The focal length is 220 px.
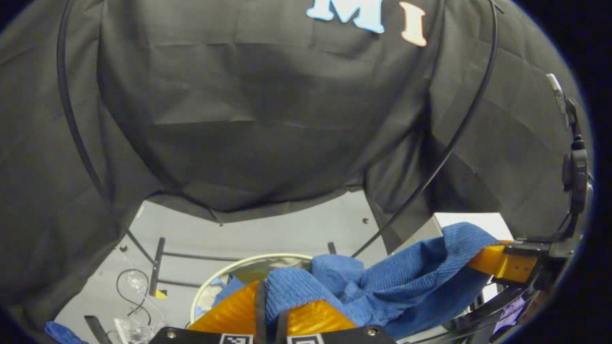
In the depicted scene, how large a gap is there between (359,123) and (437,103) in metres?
0.523

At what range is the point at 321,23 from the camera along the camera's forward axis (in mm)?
675

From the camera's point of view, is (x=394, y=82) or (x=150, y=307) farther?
(x=394, y=82)

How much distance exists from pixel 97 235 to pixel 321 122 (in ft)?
3.718

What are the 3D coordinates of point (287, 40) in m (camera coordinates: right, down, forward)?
(-0.048, -0.570, 0.682)

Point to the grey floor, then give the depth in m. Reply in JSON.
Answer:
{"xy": [258, 232], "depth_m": 0.941}

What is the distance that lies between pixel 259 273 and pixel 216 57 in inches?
31.49

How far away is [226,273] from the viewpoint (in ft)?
1.281

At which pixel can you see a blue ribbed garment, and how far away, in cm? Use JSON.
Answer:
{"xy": [380, 280], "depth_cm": 23.1}

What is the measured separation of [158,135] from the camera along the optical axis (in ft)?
2.326

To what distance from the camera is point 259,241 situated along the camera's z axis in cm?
90.8

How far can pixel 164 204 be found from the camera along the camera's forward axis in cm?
84.4

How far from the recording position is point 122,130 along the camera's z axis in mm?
645

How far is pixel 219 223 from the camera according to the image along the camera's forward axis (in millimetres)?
898

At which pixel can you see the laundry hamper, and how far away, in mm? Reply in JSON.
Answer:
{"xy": [246, 265], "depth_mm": 417}

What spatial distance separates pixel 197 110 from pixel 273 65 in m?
0.349

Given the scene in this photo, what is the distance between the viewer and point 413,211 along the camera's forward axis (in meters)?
1.202

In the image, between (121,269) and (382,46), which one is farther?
(382,46)

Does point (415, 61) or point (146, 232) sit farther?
point (415, 61)

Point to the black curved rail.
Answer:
[66, 100]

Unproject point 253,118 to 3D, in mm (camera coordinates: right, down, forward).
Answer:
(-203, -240, 813)
